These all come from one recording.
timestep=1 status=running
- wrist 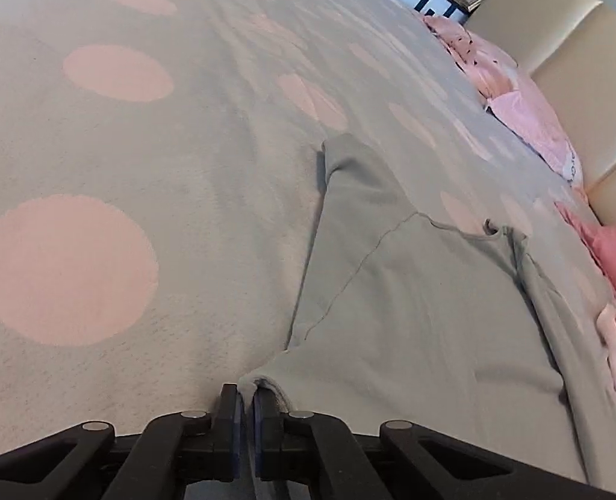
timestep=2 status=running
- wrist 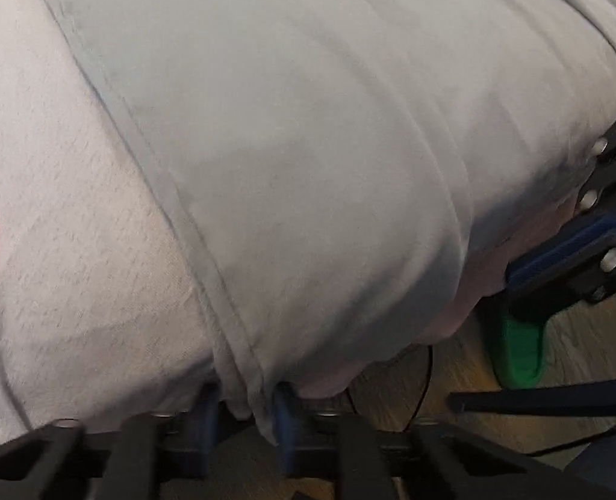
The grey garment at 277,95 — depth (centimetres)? The depth is 16.4 centimeters.
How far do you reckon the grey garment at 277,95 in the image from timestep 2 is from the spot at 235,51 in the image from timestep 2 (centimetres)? Around 3.0 centimeters, point to point.
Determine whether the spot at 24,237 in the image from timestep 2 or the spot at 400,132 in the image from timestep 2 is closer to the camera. The spot at 24,237 in the image from timestep 2.
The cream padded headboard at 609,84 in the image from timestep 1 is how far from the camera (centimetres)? 105.9 centimeters from the camera.
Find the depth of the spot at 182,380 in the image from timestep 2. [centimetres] 13.3 centimeters, roughly.
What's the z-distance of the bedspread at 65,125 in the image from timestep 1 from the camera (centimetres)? About 19.7 centimeters from the camera.
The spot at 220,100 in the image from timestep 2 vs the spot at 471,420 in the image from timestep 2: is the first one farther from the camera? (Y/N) N
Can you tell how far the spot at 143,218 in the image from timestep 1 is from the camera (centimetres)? Estimated at 19.0 centimeters.
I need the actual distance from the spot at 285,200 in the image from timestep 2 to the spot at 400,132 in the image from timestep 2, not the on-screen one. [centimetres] Just about 5.6 centimeters.
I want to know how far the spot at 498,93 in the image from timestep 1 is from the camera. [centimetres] The depth is 100.9 centimeters.
